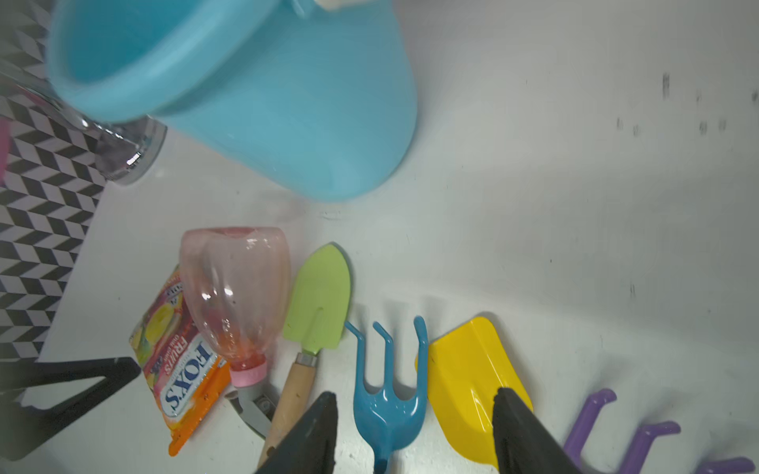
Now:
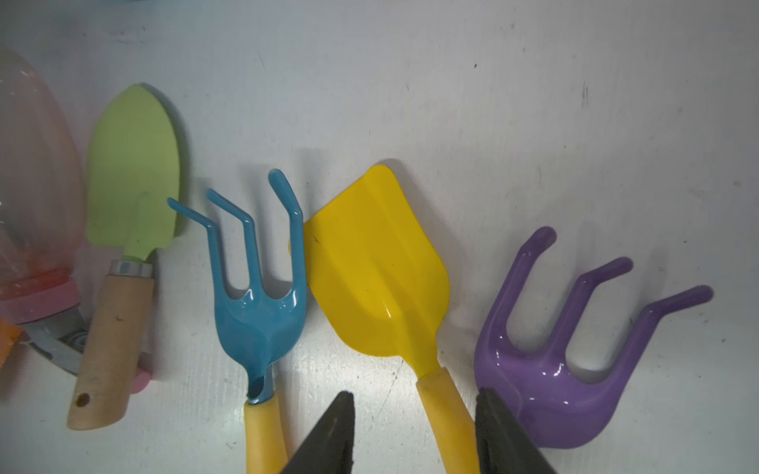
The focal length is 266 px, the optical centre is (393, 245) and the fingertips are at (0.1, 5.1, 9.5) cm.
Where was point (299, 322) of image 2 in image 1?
[419, 423]
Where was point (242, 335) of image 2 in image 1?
[372, 423]
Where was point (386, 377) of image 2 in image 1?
out of view
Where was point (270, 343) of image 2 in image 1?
[392, 433]
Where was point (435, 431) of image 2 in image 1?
out of view
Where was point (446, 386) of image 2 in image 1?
out of view
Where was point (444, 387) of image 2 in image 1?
out of view
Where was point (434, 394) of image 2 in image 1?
out of view
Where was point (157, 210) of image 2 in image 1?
[329, 322]
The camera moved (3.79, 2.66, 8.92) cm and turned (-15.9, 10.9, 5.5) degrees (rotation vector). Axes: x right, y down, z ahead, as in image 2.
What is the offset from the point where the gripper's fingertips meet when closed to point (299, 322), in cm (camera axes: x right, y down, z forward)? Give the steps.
In image 1: (419, 423)
Lens distortion: small
With the camera's turn undone = (419, 423) rotated by (15.9, -10.9, -5.5) degrees = (379, 330)
Shift in x = 379 − 299 = 80 px
Pixels from centre = 379 − 393 = -14 px
Depth = (focal length × move right − pixels from centre × move ahead) ÷ shift = (266 × 3.79 − (-14) × 8.92) ÷ 80 = (1008.14 − (-124.88)) ÷ 80 = 1133.02 ÷ 80 = 14.2 cm
Right of the camera ≈ -5.1 cm
Down from the camera ≈ 3.9 cm
From the fingertips = (right, down, depth) − fingertips = (-5.1, 3.9, 14.2) − (0.1, 5.1, 9.5) = (-5.2, -1.2, 4.7) cm
Between the fingers? no
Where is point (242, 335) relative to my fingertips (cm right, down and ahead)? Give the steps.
In image 1: (372, 423)
Lens distortion: small
With the camera's turn undone = (372, 423) rotated by (15.9, -10.9, -5.5) degrees = (338, 337)
Shift in x = 338 − 242 = 96 px
Pixels from centre = 338 − 393 = -55 px
Depth = (focal length × move right − pixels from centre × move ahead) ÷ shift = (266 × 3.79 − (-55) × 8.92) ÷ 96 = (1008.14 − (-490.6)) ÷ 96 = 1498.74 ÷ 96 = 15.6 cm
Right of the camera ≈ -9.0 cm
Down from the camera ≈ 5.0 cm
From the fingertips = (right, down, depth) − fingertips = (-9.0, 5.0, 15.6) − (0.1, 5.1, 9.5) = (-9.1, -0.1, 6.1) cm
Between the fingers? no
